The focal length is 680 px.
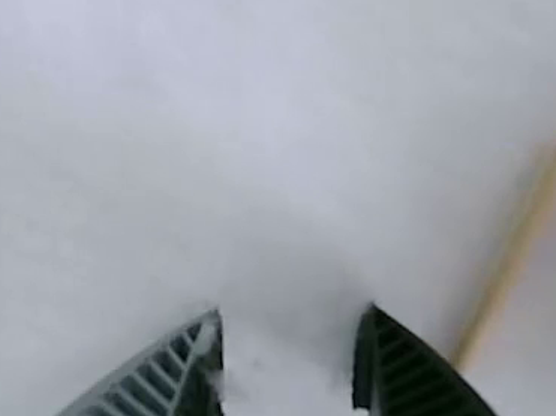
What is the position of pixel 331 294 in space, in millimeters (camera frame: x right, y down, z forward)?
(11, 18, 142)

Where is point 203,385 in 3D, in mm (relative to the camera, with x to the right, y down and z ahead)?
(-13, 30, 115)

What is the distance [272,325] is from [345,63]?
0.057 metres

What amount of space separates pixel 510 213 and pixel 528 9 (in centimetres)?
3.8

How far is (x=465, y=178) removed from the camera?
0.439 ft

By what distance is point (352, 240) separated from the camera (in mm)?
138

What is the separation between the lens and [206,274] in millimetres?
141

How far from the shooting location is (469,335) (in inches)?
5.71

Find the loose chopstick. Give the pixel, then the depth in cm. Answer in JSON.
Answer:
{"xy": [516, 247], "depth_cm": 13.8}

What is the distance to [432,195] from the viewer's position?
0.443 feet

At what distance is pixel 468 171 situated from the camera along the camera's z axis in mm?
133

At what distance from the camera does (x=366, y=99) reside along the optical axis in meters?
0.129

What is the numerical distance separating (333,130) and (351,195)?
0.014m

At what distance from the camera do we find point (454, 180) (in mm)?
134

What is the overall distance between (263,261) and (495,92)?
5.5cm
